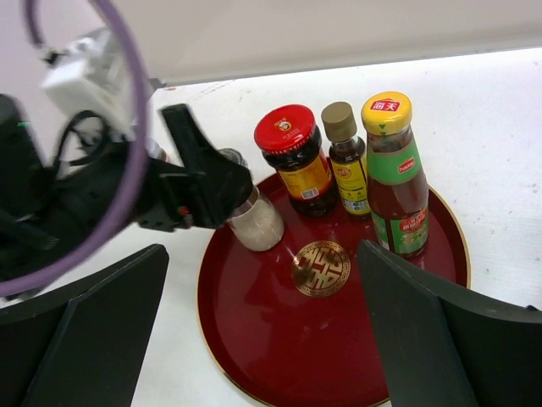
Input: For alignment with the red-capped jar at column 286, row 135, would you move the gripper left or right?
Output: My answer: right.
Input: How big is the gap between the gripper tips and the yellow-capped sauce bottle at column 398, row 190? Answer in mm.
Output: About 161mm straight-line.
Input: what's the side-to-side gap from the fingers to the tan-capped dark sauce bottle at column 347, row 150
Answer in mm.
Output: Estimate: 78mm to the right.
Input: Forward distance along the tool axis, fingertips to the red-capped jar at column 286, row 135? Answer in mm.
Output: Close to 186mm.
